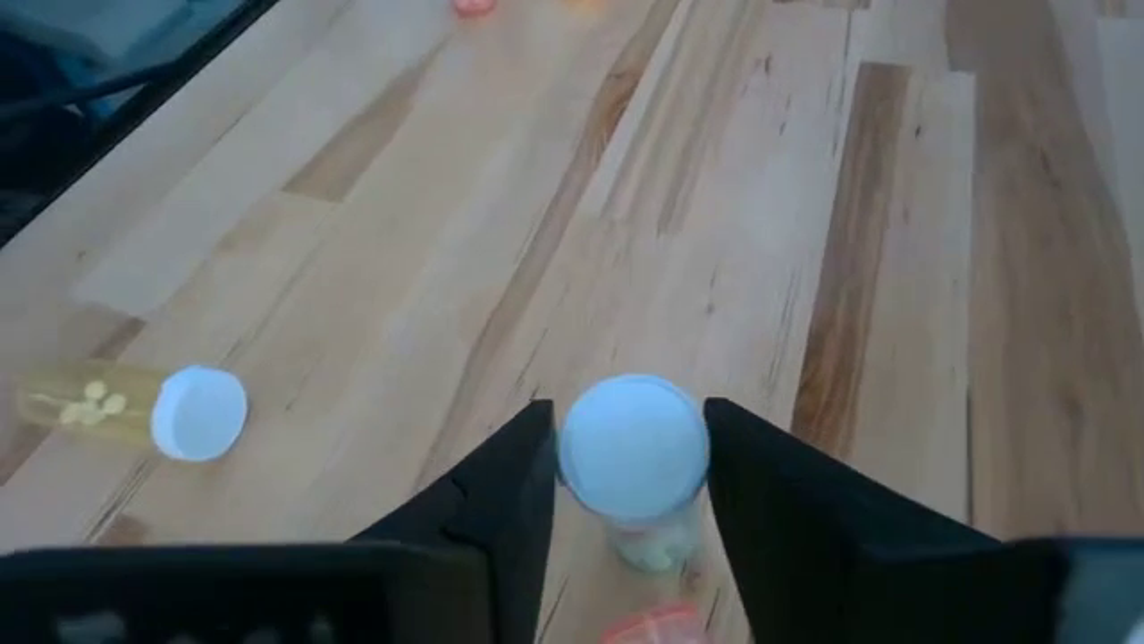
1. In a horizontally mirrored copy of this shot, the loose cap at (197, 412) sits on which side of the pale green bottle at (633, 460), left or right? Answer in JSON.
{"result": "right"}
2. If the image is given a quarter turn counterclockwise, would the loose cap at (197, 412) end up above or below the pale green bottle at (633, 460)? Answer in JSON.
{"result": "below"}
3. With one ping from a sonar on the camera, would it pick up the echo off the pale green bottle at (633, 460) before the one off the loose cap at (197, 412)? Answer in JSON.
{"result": "yes"}
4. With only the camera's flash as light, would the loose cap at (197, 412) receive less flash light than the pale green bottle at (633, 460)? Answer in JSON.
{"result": "yes"}
